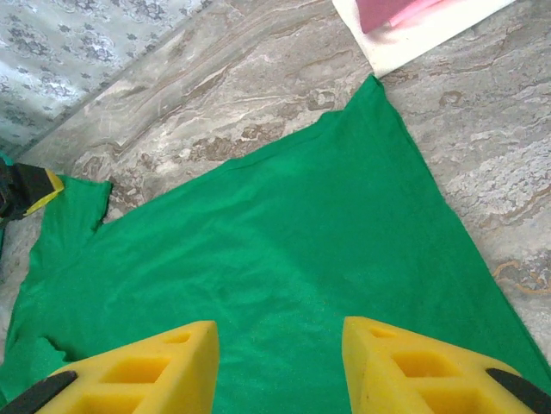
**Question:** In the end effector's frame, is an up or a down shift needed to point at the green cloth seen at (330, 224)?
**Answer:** down

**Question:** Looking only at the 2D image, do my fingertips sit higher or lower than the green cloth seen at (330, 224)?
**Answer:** lower

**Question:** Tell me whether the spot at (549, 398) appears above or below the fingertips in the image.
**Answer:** below

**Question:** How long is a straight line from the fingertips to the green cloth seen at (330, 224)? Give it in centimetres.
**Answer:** 17.1

